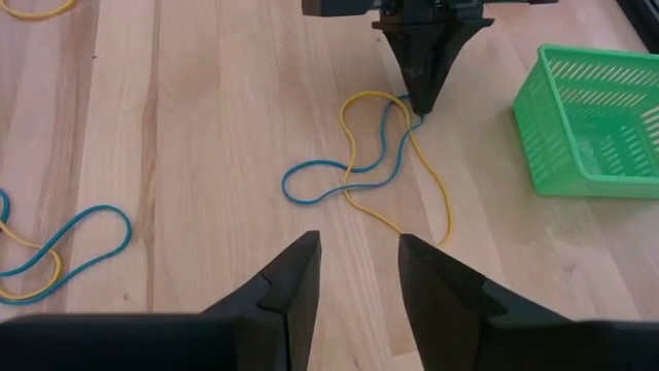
| the green basket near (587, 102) offset from gripper (L/R) (mm) | right 219 |
| gripper advance needed to reach the green basket (mm) | 209 |
| vertical aim offset for the green basket, gripper frame (mm) | up 22 |
